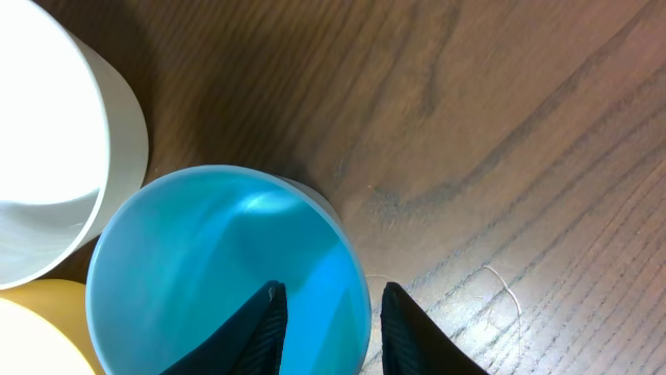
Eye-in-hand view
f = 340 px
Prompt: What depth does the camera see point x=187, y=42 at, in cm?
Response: 16.6 centimetres

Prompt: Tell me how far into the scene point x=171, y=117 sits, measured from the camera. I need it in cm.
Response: 17.0 centimetres

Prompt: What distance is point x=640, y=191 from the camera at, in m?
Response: 0.157 metres

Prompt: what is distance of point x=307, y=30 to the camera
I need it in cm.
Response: 16.1 centimetres

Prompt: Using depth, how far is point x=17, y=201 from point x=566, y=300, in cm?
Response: 28.7 centimetres

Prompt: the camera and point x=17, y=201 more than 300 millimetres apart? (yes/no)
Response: No

